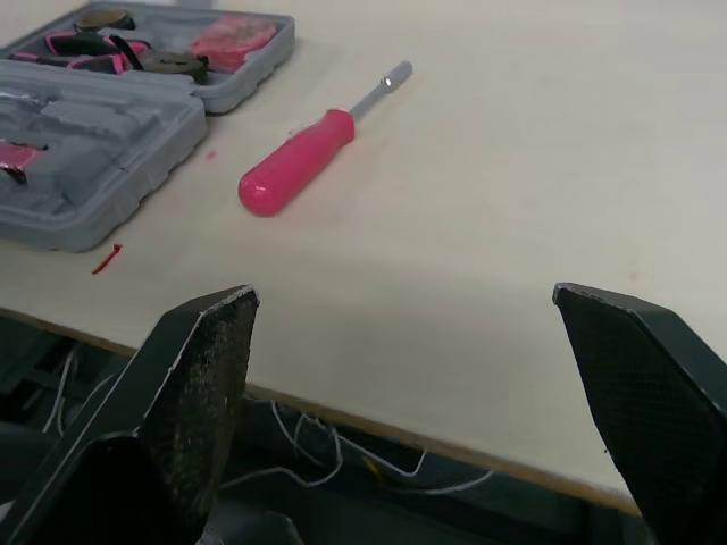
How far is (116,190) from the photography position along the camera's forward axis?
0.734ft

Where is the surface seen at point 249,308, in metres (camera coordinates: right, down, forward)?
(-0.025, 0.008, 0.096)

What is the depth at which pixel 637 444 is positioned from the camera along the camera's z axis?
0.071m

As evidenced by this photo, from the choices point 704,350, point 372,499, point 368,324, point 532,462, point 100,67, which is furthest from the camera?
point 372,499

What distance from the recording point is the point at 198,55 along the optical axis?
12.29 inches

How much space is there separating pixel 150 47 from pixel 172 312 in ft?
1.104

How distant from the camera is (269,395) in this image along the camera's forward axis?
17.4 cm

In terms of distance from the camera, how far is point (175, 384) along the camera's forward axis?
2.42 inches

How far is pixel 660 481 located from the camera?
67mm

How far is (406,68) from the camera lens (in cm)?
33.0

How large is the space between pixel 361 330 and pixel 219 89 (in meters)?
0.192

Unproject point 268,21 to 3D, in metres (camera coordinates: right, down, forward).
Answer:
(-0.074, -0.196, 0.340)

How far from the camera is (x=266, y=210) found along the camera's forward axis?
9.09 inches

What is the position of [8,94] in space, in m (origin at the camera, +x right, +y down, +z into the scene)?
(-0.239, -0.119, 0.294)

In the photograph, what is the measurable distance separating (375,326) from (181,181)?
0.155 metres

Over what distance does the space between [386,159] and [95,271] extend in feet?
0.562

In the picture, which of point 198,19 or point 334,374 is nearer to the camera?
point 334,374

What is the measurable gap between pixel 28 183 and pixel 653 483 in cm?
28.3

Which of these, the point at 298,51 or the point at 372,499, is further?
the point at 372,499

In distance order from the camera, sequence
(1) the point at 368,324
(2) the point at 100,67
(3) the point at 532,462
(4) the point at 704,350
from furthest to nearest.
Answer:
(2) the point at 100,67 > (1) the point at 368,324 > (3) the point at 532,462 > (4) the point at 704,350

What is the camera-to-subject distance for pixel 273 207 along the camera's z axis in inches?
9.10

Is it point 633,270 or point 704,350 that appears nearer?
point 704,350

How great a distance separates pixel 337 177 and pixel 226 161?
73 mm
